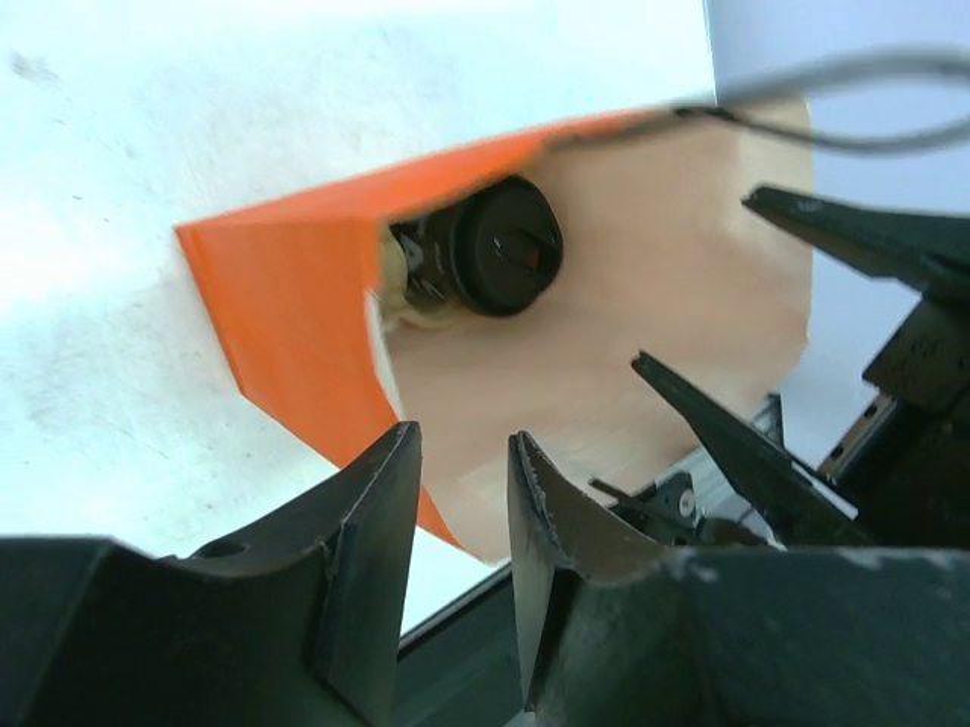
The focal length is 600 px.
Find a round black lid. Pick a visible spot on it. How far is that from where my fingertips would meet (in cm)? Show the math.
Where the fingertips would meet: at (461, 439), depth ≈ 14.9 cm
Round black lid: at (506, 238), depth ≈ 36.5 cm
Forward = object depth − fingertip depth = 36.5 − 14.9 = 21.6 cm
Right of the fingertips ≈ 2.0 cm
Down from the fingertips ≈ -9.8 cm
Distance = √(forward² + right² + down²) = √(21.6² + 2.0² + (-9.8)²) = 23.8 cm
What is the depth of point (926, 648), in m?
0.030
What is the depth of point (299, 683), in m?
0.063
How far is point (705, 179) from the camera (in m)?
0.299
